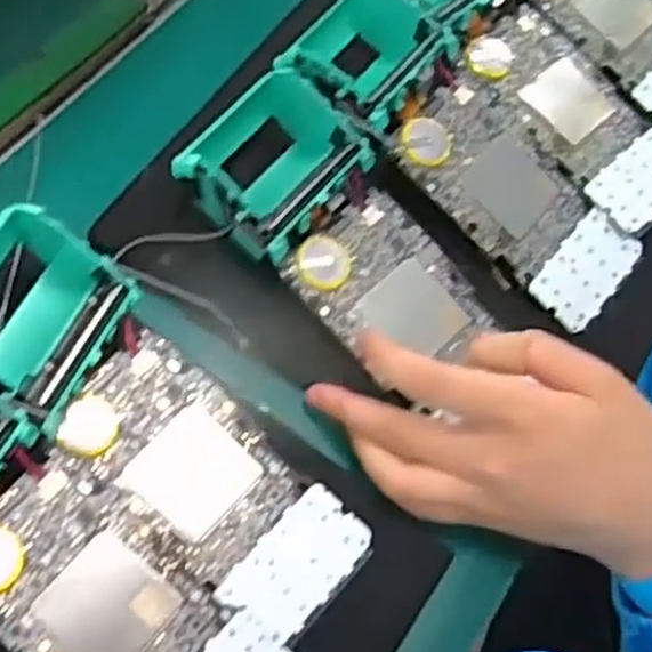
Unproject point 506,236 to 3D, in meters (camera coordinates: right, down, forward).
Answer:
(0.083, -0.040, 0.415)

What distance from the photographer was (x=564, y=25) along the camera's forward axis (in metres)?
0.502

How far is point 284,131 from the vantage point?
16.42 inches

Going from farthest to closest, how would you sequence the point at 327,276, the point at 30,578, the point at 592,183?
the point at 592,183
the point at 327,276
the point at 30,578

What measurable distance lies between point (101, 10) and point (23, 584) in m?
0.286

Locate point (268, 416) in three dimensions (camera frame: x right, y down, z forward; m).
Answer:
(-0.026, 0.040, 0.365)

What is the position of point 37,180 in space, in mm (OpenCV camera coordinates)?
(-132, -65, 385)

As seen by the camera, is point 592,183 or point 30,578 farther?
point 592,183

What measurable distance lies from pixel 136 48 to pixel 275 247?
6.12 inches

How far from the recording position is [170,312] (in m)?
0.372

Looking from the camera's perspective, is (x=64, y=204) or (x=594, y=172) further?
(x=594, y=172)

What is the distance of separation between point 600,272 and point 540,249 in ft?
0.110

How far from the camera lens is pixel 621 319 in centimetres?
43.2

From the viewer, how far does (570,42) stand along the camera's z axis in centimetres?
49.3

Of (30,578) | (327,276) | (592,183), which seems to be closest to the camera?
(30,578)

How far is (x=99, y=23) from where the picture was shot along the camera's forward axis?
429 mm

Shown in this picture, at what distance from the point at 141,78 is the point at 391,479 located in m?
0.242

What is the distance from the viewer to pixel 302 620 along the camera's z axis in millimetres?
320

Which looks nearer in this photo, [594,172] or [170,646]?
[170,646]

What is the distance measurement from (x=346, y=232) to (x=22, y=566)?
20.5cm

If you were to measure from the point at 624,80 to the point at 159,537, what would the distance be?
35.7 centimetres

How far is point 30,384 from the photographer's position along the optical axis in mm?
320

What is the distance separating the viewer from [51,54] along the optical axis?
0.412 metres
